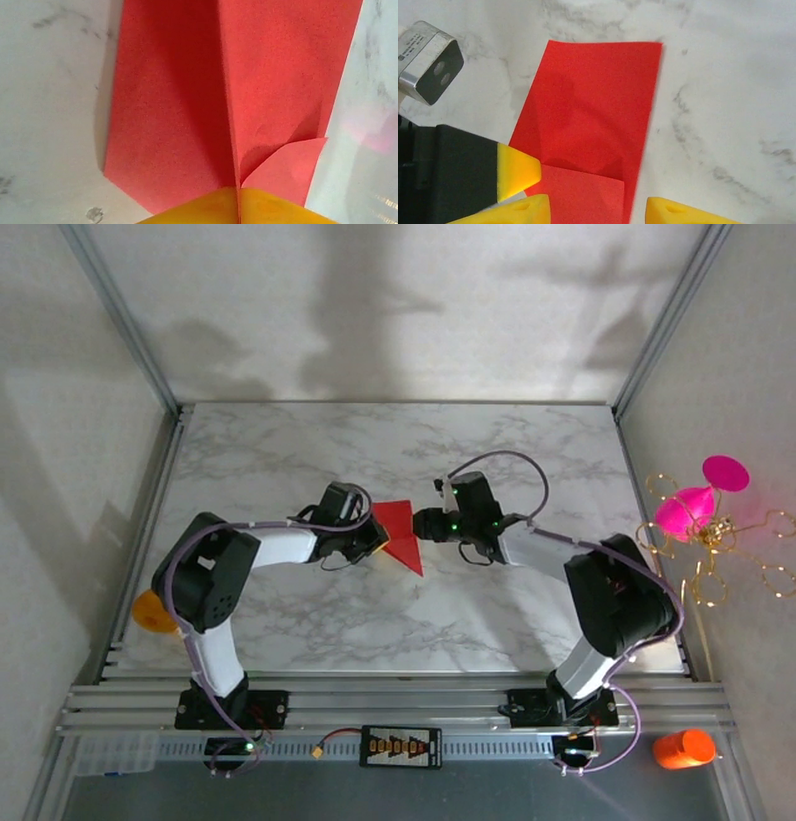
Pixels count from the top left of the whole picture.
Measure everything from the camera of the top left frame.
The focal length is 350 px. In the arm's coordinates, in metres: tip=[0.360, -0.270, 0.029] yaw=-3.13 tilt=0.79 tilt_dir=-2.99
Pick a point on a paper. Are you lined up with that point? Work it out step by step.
Paper: pixel (255, 22)
Spot straight below the gripper: (203, 181)
Offset right in the image ≈ 0.023 m
Offset up in the image ≈ 0.045 m
Image right, in the arm's axes = (cos(yaw), sin(yaw)) = (cos(-3.13), sin(-3.13)) = (-1.000, -0.012)
Image up, in the arm's axes = (-sin(yaw), cos(yaw)) = (0.012, -1.000)
Move = offset right · image right + offset up · image up = 0.023 · (-1.000, -0.012) + 0.045 · (0.012, -1.000) = (-0.022, -0.045) m
Target = tip + move = (0.360, -0.270) + (-0.022, -0.045) = (0.338, -0.315) m
Length of the move = √((-0.022)² + (-0.045)²) = 0.050 m
Lined up (within 0.02 m)? 0.050 ≥ 0.02, so no
